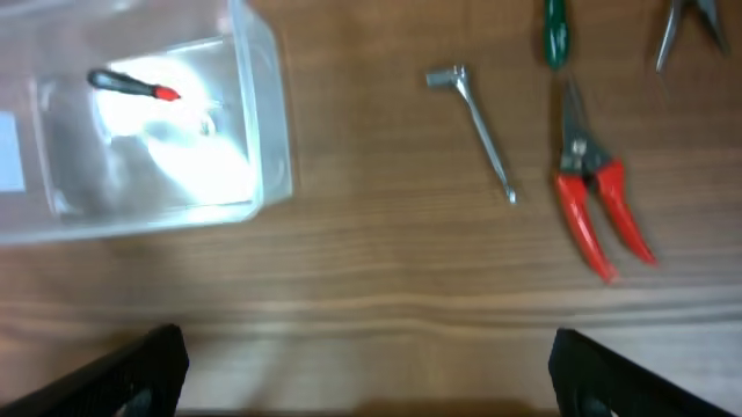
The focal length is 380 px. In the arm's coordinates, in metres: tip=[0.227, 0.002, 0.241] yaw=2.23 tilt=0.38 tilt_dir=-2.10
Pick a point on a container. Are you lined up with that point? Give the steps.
Container: at (124, 163)
Where the gripper would land: (410, 223)
Gap right in the image ≈ -0.301 m
Gap up in the image ≈ 0.057 m
Image right, in the arm's axes = (cos(yaw), sin(yaw)) = (cos(2.23), sin(2.23)) = (-0.612, 0.790)
Image up, in the arm's axes = (-sin(yaw), cos(yaw)) = (-0.790, -0.612)
Move = gap right × image right + gap up × image up = -0.301 × (-0.612, 0.790) + 0.057 × (-0.790, -0.612) = (0.139, -0.273) m
New position = tip + move = (0.227, 0.002) + (0.139, -0.273) = (0.366, -0.271) m
Length of the move = √(0.139² + (-0.273)²) = 0.306 m
Lined up (within 0.02 m)? 0.306 ≥ 0.02, so no
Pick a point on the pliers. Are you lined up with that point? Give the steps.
Pliers: at (591, 169)
Where the gripper would land: (410, 223)
Gap right in the image ≈ 0.147 m
Gap up in the image ≈ 0.049 m
Image right, in the arm's axes = (cos(yaw), sin(yaw)) = (cos(2.23), sin(2.23)) = (-0.612, 0.790)
Image up, in the arm's axes = (-sin(yaw), cos(yaw)) = (-0.790, -0.612)
Move = gap right × image right + gap up × image up = 0.147 × (-0.612, 0.790) + 0.049 × (-0.790, -0.612) = (-0.129, 0.086) m
New position = tip + move = (0.227, 0.002) + (-0.129, 0.086) = (0.098, 0.088) m
Length of the move = √((-0.129)² + 0.086²) = 0.155 m
Lined up (within 0.02 m)? 0.155 ≥ 0.02, so no
